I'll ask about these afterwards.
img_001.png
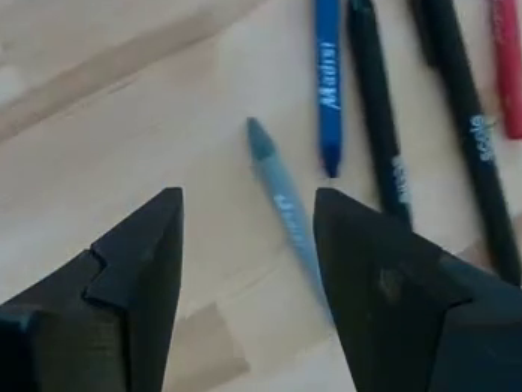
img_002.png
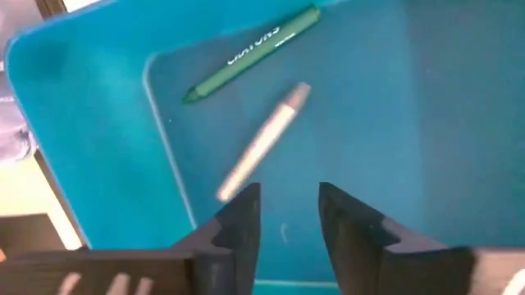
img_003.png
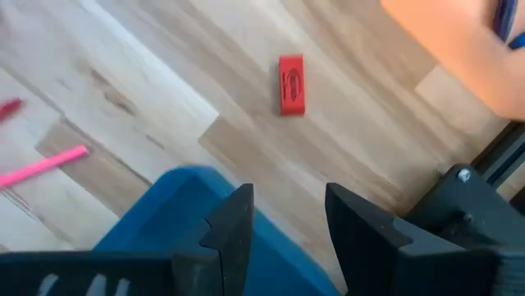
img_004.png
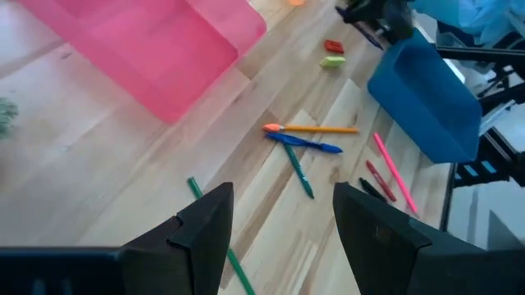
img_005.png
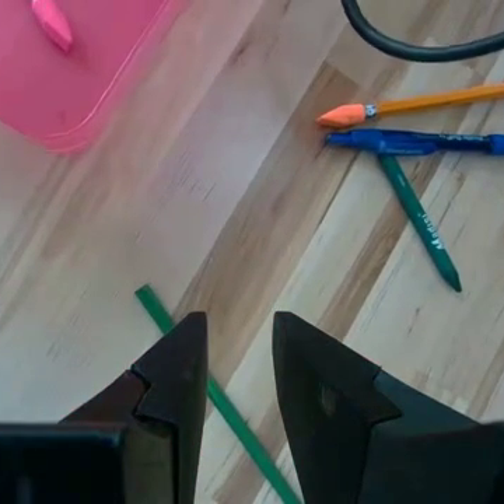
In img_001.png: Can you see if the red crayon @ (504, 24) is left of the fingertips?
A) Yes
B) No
B) No
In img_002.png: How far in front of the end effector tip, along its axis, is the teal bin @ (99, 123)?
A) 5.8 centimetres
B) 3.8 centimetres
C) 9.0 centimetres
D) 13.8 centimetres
B) 3.8 centimetres
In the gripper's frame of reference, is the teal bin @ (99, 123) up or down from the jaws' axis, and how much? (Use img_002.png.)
Up by 2.0 centimetres
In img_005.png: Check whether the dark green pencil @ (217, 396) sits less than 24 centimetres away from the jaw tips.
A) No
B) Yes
B) Yes
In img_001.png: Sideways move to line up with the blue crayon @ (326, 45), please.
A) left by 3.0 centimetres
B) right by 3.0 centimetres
B) right by 3.0 centimetres
